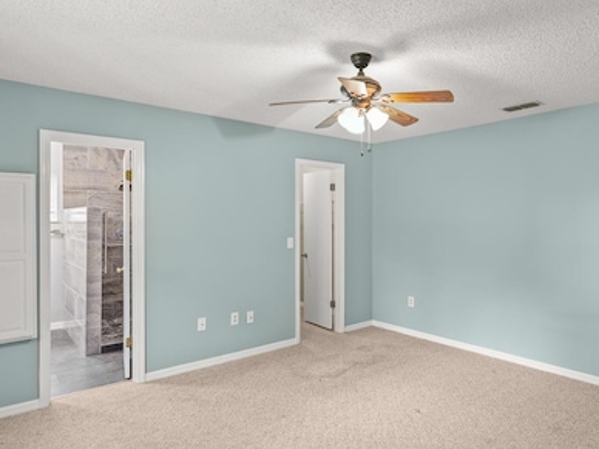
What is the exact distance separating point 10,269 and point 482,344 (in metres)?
4.22

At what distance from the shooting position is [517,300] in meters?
4.24

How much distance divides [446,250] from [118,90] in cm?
357

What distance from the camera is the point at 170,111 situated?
164 inches

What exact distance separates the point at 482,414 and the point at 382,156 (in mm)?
3357

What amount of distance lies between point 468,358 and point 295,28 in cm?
357

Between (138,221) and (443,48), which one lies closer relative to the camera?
(443,48)

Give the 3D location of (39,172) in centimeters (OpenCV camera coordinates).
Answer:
(-191, -39, 352)

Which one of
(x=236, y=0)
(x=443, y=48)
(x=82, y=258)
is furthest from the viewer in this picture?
(x=82, y=258)

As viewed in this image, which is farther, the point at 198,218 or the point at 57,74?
the point at 198,218

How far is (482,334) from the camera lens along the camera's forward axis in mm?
4562

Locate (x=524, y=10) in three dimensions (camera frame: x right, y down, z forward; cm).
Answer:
(109, -104, 210)

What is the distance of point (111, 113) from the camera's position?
3.88 m

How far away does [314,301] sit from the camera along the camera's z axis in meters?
5.91

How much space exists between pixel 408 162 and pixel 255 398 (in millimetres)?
3199

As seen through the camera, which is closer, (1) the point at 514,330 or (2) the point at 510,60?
(2) the point at 510,60

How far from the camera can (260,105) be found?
3.97 m

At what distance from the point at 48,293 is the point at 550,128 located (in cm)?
443

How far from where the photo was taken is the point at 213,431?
10.0 feet

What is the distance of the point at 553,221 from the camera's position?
157 inches

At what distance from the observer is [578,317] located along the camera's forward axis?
3.79 m

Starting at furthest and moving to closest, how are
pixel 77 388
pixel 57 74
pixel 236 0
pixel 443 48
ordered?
pixel 77 388 > pixel 57 74 > pixel 443 48 > pixel 236 0

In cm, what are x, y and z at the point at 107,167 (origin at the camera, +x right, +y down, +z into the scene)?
(-239, -72, 591)
